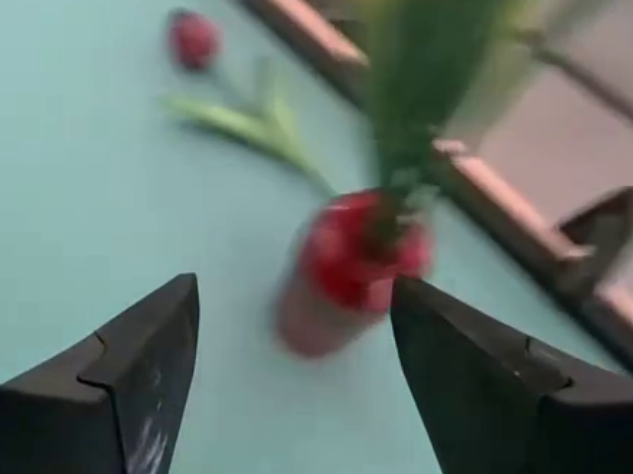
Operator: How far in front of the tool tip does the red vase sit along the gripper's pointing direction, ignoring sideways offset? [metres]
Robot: 0.060 metres.
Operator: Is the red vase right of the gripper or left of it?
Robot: Right.
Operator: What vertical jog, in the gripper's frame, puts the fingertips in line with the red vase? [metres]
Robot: 0.036 metres down.
